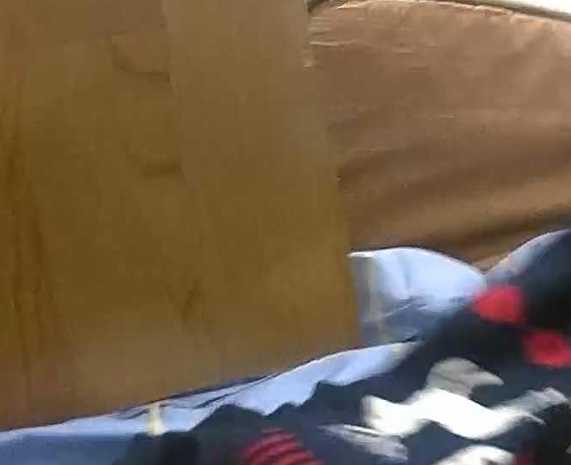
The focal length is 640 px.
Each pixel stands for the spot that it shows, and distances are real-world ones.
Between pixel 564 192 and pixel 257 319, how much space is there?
0.975 ft

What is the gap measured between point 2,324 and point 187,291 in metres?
0.111

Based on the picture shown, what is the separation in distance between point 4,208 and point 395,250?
0.248 metres

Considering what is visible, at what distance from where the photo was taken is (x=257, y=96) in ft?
1.240

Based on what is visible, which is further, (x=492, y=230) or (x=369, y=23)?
(x=492, y=230)

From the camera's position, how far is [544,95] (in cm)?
48.6

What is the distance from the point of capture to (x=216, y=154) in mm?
373

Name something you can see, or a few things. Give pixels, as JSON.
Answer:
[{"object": "garment", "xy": [439, 427]}]

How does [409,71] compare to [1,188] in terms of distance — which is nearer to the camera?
[1,188]

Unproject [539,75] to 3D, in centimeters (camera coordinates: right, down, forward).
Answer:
(20.2, -13.2, 48.0)

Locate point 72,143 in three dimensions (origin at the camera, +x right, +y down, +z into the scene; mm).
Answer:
(-117, -51, 338)

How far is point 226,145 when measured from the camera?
37.4 cm

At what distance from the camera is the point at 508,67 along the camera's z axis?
46.4 cm

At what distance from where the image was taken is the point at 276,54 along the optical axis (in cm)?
38.0

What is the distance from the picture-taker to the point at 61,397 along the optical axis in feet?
1.171

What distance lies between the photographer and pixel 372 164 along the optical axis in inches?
16.59

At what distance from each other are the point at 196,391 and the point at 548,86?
363 mm
